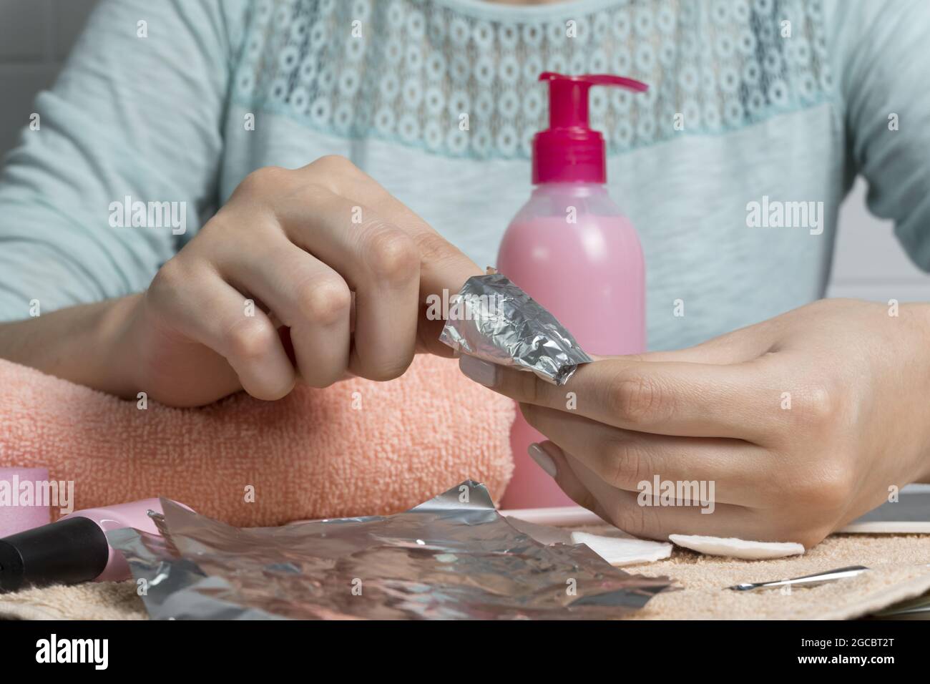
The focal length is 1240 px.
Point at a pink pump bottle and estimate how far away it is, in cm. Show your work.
Pixel: (572, 257)
Endpoints: (554, 504), (586, 76)
Size in the image = sqrt((586 - 554)^2 + (504 - 76)^2) = 429 px
Actual size: about 19.2 cm
Distance = focal length * actual size / size in the image = 1240 * 19.2 / 429 = 55.5 cm
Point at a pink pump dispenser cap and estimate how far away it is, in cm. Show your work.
Pixel: (573, 130)
Endpoints: (558, 182), (589, 74)
Size in the image = sqrt((589 - 558)^2 + (182 - 74)^2) = 112 px
Actual size: about 5.0 cm
Distance = focal length * actual size / size in the image = 1240 * 5.0 / 112 = 55.4 cm
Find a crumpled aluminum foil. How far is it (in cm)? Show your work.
Pixel: (377, 569)
Endpoints: (107, 536), (665, 578)
Size in the image = sqrt((665 - 107)^2 + (578 - 536)^2) = 560 px
Actual size: about 17.4 cm
Distance = focal length * actual size / size in the image = 1240 * 17.4 / 560 = 38.5 cm
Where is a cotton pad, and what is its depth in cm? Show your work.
Pixel: (737, 546)
Endpoints: (669, 539), (803, 551)
Size in the image = sqrt((803 - 669)^2 + (551 - 539)^2) = 135 px
Actual size: about 4.9 cm
Distance = focal length * actual size / size in the image = 1240 * 4.9 / 135 = 45.0 cm
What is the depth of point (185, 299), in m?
0.473
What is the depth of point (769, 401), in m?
0.447
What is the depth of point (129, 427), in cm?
51.2
